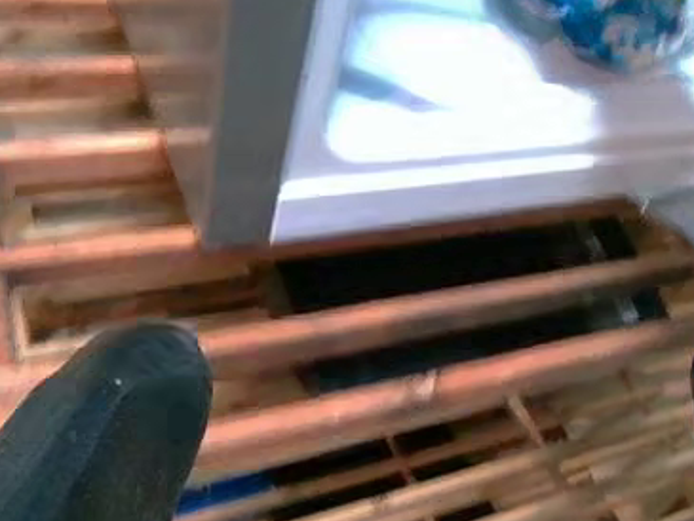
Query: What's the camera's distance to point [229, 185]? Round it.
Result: approximately 0.23 meters
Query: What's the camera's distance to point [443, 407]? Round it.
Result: approximately 0.25 meters
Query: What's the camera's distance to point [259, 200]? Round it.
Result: approximately 0.24 meters
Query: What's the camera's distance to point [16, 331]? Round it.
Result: approximately 0.22 meters
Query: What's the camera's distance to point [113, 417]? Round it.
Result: approximately 0.07 meters
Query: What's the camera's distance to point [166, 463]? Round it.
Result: approximately 0.09 meters
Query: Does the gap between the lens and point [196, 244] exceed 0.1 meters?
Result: yep
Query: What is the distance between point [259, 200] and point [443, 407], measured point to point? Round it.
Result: approximately 0.09 meters
